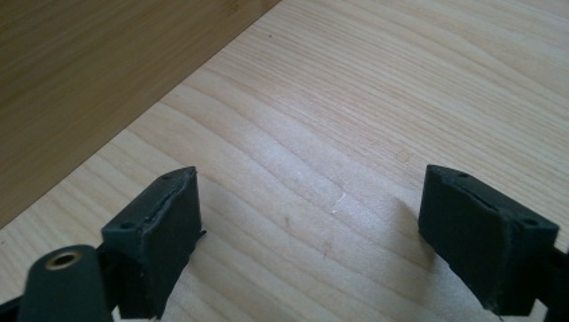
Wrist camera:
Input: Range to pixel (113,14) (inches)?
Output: Roughly 3.7 in.
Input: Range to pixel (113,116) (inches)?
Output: Roughly 4.5 in.
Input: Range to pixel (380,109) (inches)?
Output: Roughly 5.0 in.
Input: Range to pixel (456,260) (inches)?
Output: Roughly 2.9 in.
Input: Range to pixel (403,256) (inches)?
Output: Roughly 3.8 in.
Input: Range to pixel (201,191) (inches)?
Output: Roughly 4.3 in.
